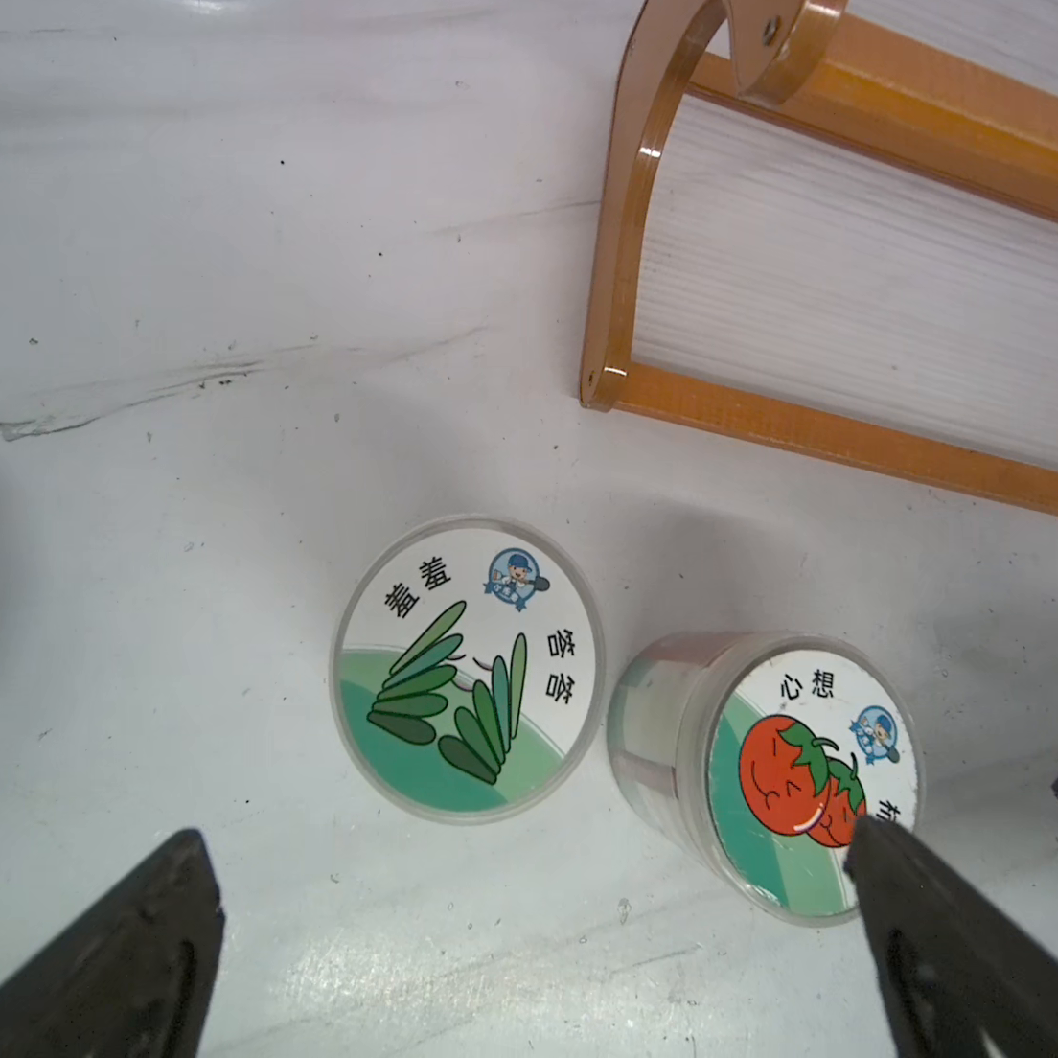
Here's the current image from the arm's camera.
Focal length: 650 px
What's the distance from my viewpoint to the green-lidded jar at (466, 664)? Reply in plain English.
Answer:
From the lens, the green-lidded jar at (466, 664) is about 18.4 cm away.
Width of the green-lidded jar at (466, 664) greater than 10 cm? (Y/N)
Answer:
N
